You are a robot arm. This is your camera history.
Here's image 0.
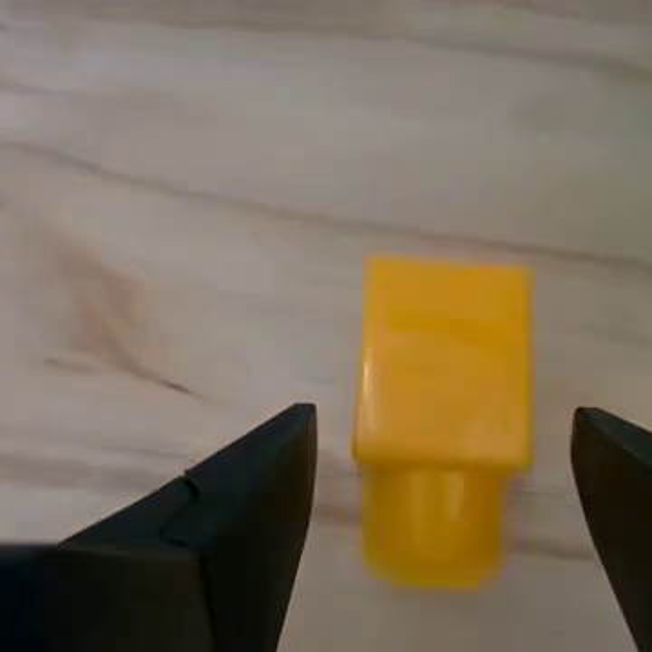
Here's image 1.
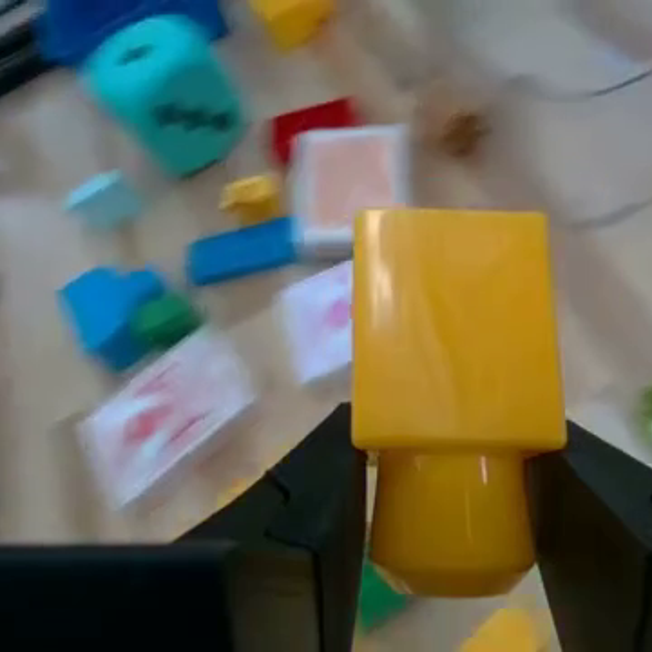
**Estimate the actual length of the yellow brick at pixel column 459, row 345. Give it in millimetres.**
61 mm

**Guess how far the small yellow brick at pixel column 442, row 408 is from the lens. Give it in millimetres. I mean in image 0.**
107 mm

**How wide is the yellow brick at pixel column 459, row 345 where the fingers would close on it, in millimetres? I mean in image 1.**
32 mm

